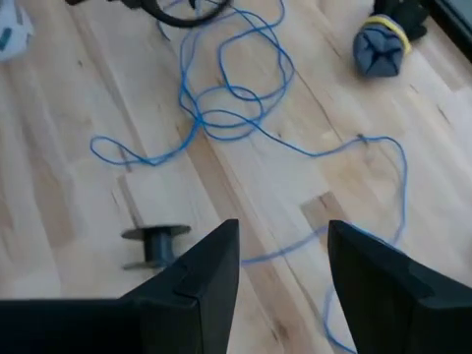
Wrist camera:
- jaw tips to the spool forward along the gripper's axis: 15.9 cm
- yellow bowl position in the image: not in the image
